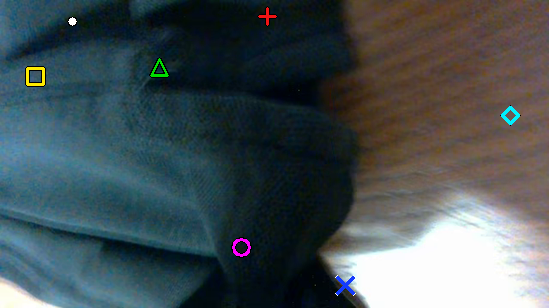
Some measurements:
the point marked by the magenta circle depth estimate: 74 mm
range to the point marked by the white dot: 95 mm
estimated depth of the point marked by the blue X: 94 mm
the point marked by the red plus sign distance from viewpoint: 66 mm
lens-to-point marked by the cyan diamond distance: 56 mm
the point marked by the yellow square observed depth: 113 mm
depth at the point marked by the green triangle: 84 mm
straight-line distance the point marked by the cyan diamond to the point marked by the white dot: 130 mm
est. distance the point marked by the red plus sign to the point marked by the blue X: 87 mm
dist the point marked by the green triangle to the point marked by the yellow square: 70 mm
